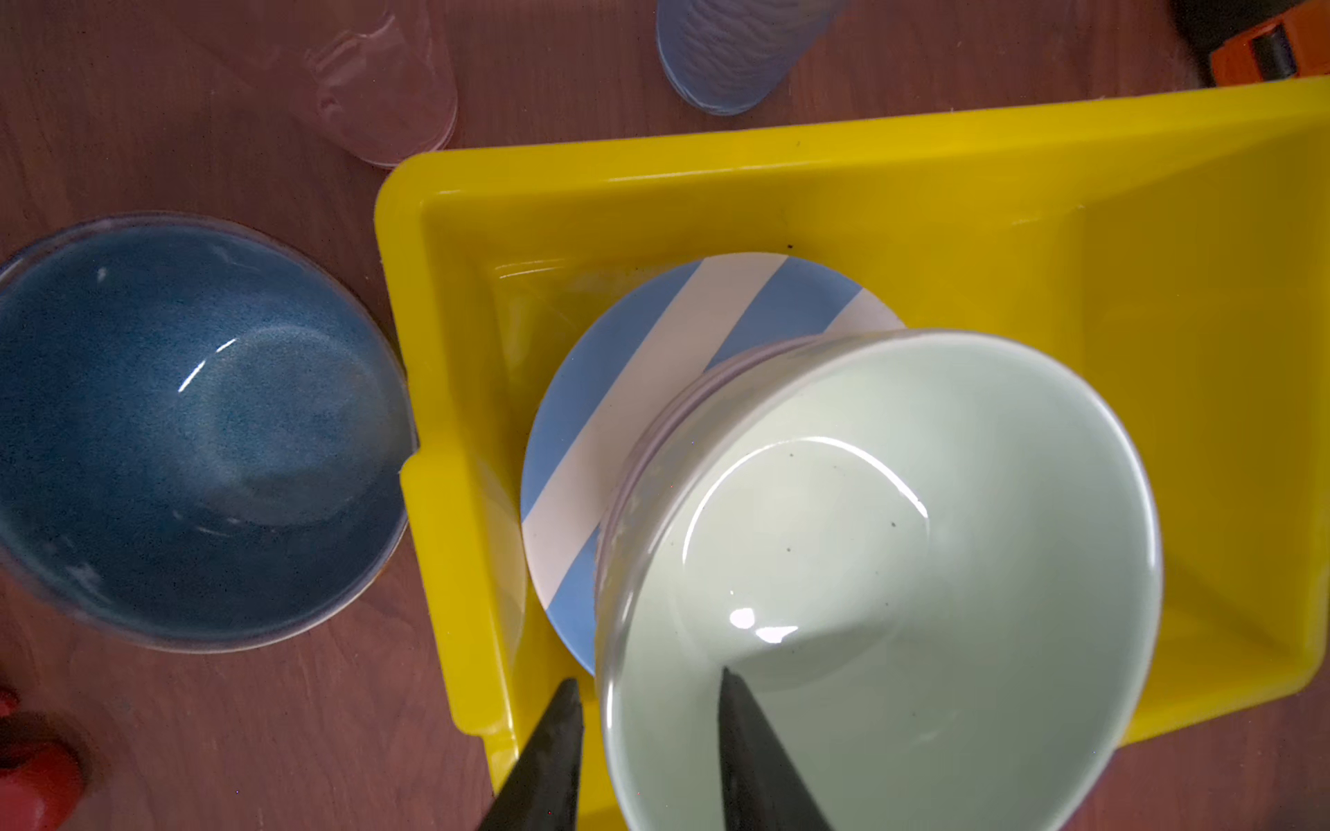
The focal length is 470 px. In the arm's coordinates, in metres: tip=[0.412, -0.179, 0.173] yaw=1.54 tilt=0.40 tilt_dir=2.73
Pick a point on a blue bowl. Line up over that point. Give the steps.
Blue bowl: at (210, 440)
Where the gripper would land: (632, 625)
Gap right in the image ≈ -0.179 m
Gap up in the image ≈ 0.036 m
Image right, in the arm's axes = (cos(yaw), sin(yaw)) = (cos(1.54), sin(1.54)) = (0.031, 1.000)
Image up, in the arm's axes = (-sin(yaw), cos(yaw)) = (-1.000, 0.031)
Move = gap right × image right + gap up × image up = -0.179 × (0.031, 1.000) + 0.036 × (-1.000, 0.031) = (-0.042, -0.178) m
Target = tip + move = (0.412, -0.179) + (-0.042, -0.178) = (0.370, -0.357) m
Length of the move = √((-0.042)² + (-0.178)²) = 0.183 m
Lined up before moving (within 0.02 m)? 0.183 ≥ 0.02, so no
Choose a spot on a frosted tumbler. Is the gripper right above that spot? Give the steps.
Frosted tumbler: at (348, 61)
Where the gripper would land: (632, 625)
Gap right in the image ≈ -0.078 m
Gap up in the image ≈ 0.150 m
Image right, in the arm's axes = (cos(yaw), sin(yaw)) = (cos(1.54), sin(1.54)) = (0.031, 1.000)
Image up, in the arm's axes = (-sin(yaw), cos(yaw)) = (-1.000, 0.031)
Move = gap right × image right + gap up × image up = -0.078 × (0.031, 1.000) + 0.150 × (-1.000, 0.031) = (-0.152, -0.073) m
Target = tip + move = (0.412, -0.179) + (-0.152, -0.073) = (0.260, -0.252) m
Length of the move = √((-0.152)² + (-0.073)²) = 0.169 m
Lined up (within 0.02 m)? 0.169 ≥ 0.02, so no
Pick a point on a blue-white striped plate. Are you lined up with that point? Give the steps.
Blue-white striped plate: at (727, 304)
Where the gripper would land: (632, 625)
Gap right in the image ≈ 0.051 m
Gap up in the image ≈ 0.091 m
Image right, in the arm's axes = (cos(yaw), sin(yaw)) = (cos(1.54), sin(1.54)) = (0.031, 1.000)
Image up, in the arm's axes = (-sin(yaw), cos(yaw)) = (-1.000, 0.031)
Move = gap right × image right + gap up × image up = 0.051 × (0.031, 1.000) + 0.091 × (-1.000, 0.031) = (-0.089, 0.054) m
Target = tip + move = (0.412, -0.179) + (-0.089, 0.054) = (0.323, -0.125) m
Length of the move = √((-0.089)² + 0.054²) = 0.104 m
Lined up (within 0.02 m)? 0.104 ≥ 0.02, so no
